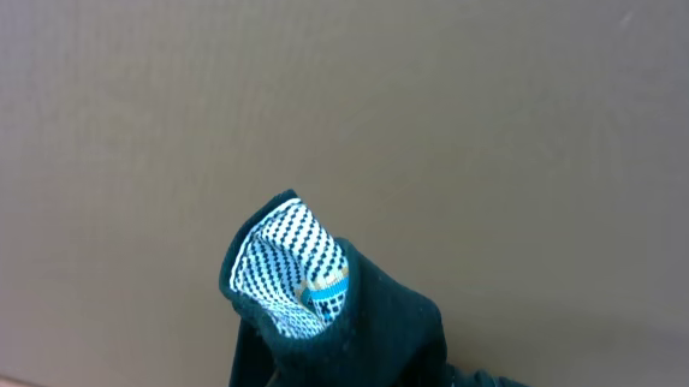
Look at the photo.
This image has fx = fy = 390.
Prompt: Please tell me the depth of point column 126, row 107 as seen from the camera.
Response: 23.8 centimeters

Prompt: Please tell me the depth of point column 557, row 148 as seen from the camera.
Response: 22.3 centimeters

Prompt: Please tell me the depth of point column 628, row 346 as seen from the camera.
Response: 29.6 centimeters

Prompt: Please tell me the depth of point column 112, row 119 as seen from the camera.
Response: 24.4 centimeters

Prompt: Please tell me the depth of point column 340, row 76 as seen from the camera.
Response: 21.5 centimeters

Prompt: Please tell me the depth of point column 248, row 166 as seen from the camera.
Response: 24.9 centimeters

